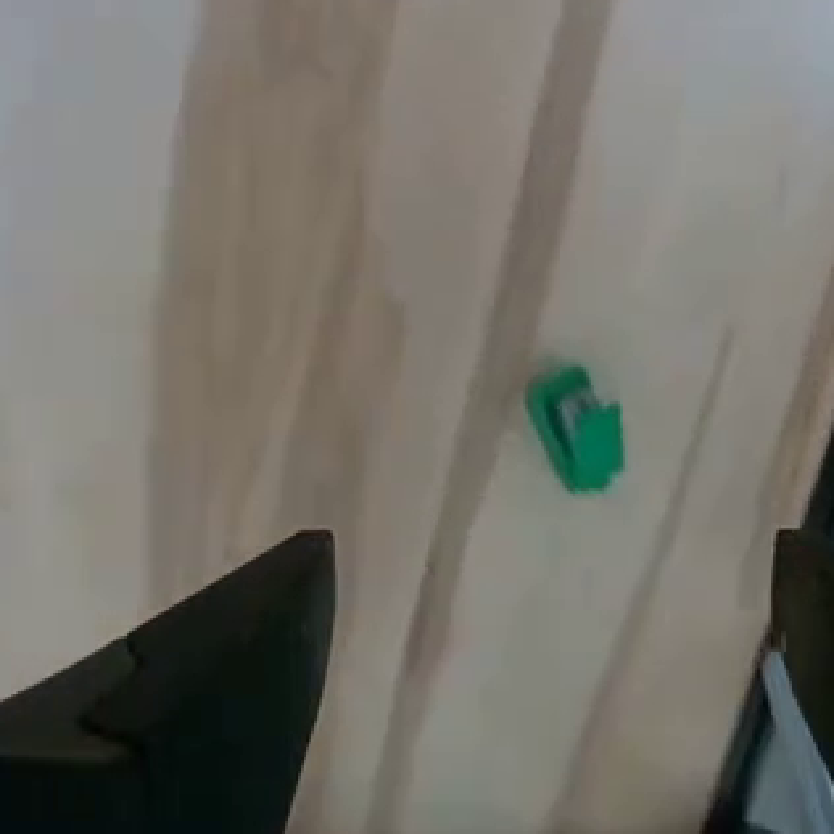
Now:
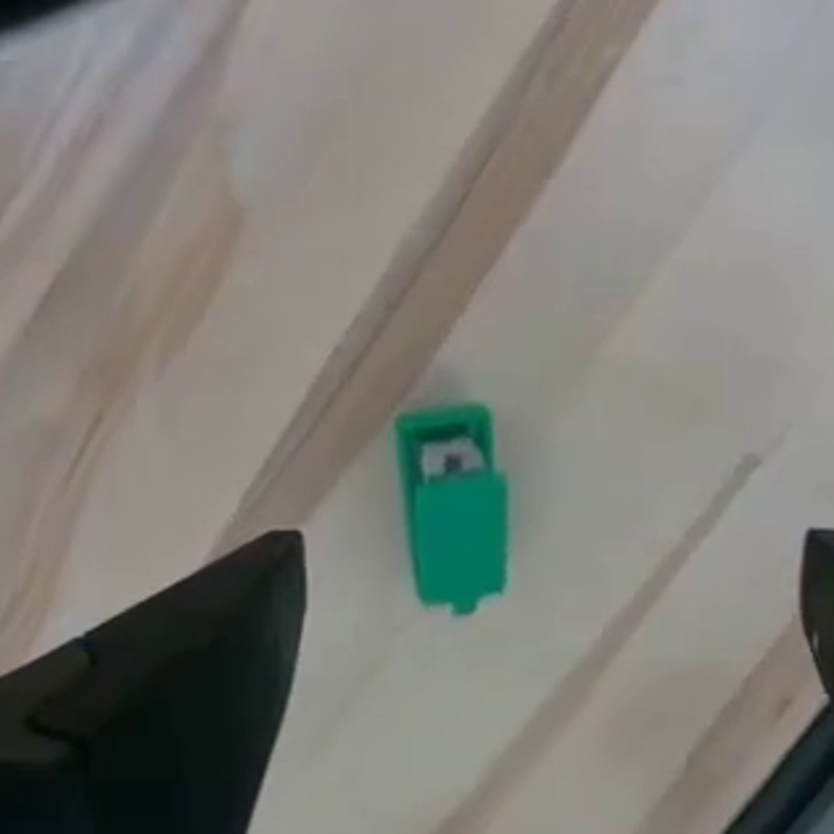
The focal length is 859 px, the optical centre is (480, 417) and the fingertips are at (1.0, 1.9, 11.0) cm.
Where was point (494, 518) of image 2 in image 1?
[614, 427]
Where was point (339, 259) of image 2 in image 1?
[465, 306]
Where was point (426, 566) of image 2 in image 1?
[582, 470]
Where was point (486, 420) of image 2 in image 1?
[583, 373]
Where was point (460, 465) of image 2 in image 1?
[585, 403]
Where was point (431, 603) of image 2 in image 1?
[579, 490]
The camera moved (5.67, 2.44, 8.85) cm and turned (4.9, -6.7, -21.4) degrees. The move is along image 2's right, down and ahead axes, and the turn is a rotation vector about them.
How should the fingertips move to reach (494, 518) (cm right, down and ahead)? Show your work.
Same point in image 1: (614, 427)
Lens distortion: small
With the camera's turn undone = (614, 427) rotated by (-4.9, 6.7, 21.4) degrees = (691, 569)
Parallax in x = 691 - 494 = 197 px
Pixels from centre = 691 - 480 = 211 px
Depth = (focal length · move right - pixels from centre · move ahead) / parallax = (859 · 5.67 - 211 · 8.85) / 197 = (4870.53 - 1867.35) / 197 = 3003.18 / 197 = 15.2 cm
Right of the camera = (x - centre x) · depth / focal length = (494 - 480) · 15.2 / 859 = 0.2 cm
Down from the camera = (y - centre y) · depth / focal length = (518 - 417) · 15.2 / 859 = 1.8 cm
From the fingertips = (right, down, depth) - fingertips = (0.2, 1.8, 15.2) - (1.0, 1.9, 11.0) = (-0.8, -0.1, 4.2) cm
Between the fingers? no
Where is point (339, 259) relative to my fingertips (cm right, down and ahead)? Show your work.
Same point in image 1: (465, 306)
Lens distortion: small
With the camera's turn undone = (465, 306) rotated by (-4.9, 6.7, 21.4) degrees = (591, 399)
Parallax in x = 591 - 339 = 252 px
Pixels from centre = 591 - 480 = 111 px
Depth = (focal length · move right - pixels from centre · move ahead) / parallax = (859 · 5.67 - 111 · 8.85) / 252 = (4870.53 - 982.35) / 252 = 3888.18 / 252 = 15.4 cm
Right of the camera = (x - centre x) · depth / focal length = (339 - 480) · 15.4 / 859 = -2.5 cm
Down from the camera = (y - centre y) · depth / focal length = (259 - 417) · 15.4 / 859 = -2.8 cm
From the fingertips = (right, down, depth) - fingertips = (-2.5, -2.8, 15.4) - (1.0, 1.9, 11.0) = (-3.5, -4.7, 4.4) cm
Between the fingers? no
